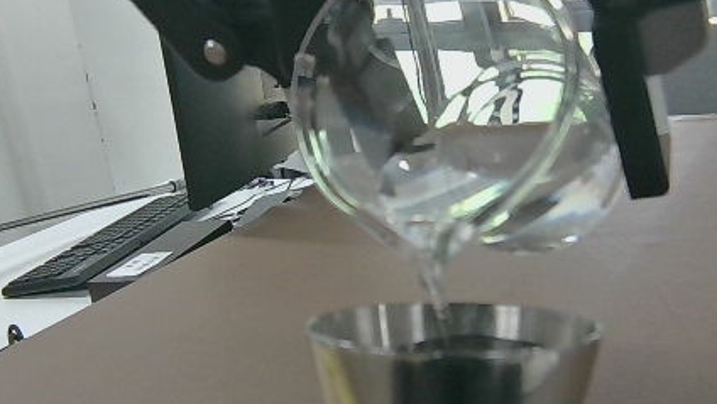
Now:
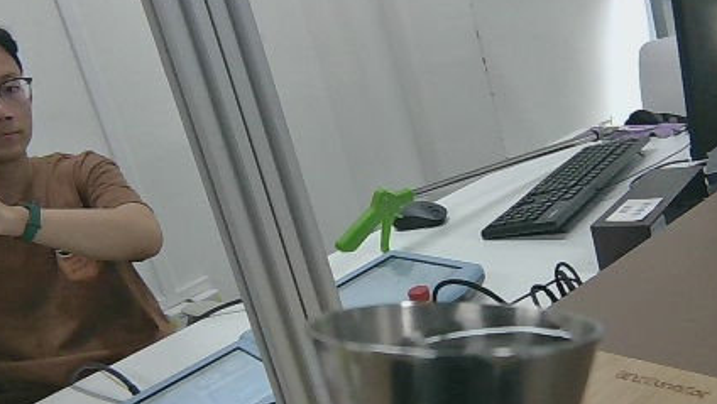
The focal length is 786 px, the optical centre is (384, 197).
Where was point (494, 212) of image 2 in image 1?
[29, 266]
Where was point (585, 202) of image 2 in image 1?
[125, 254]
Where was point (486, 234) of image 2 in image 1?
[6, 291]
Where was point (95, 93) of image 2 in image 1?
out of view
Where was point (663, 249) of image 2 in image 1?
[113, 307]
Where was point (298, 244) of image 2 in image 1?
out of view
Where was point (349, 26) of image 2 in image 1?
out of view
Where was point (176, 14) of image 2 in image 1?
out of view
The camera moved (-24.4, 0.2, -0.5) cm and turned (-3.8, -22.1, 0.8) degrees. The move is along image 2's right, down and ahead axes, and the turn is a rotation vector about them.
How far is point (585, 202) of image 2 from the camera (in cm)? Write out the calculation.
Match in image 1: (125, 254)
Lens distortion: small
With the camera's turn undone = (125, 254) rotated by (3.8, 22.1, -0.8) degrees = (438, 201)
Parallax in x = 438 - 585 = -147 px
Pixels from centre = 438 - 384 = 54 px
Depth = (focal length * move right - pixels from centre * move ahead) / parallax = (786 * (-24.4) - 54 * (-0.5)) / (-147) = (-19178.4 - (-27)) / (-147) = -19151.4 / (-147) = 130.3 cm
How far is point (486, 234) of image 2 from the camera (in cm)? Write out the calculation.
Match in image 1: (6, 291)
Lens distortion: small
With the camera's turn undone = (6, 291) rotated by (3.8, 22.1, -0.8) degrees = (337, 234)
Parallax in x = 337 - 486 = -149 px
Pixels from centre = 337 - 384 = -47 px
Depth = (focal length * move right - pixels from centre * move ahead) / parallax = (786 * (-24.4) - (-47) * (-0.5)) / (-149) = (-19178.4 - 23.5) / (-149) = -19201.9 / (-149) = 128.9 cm
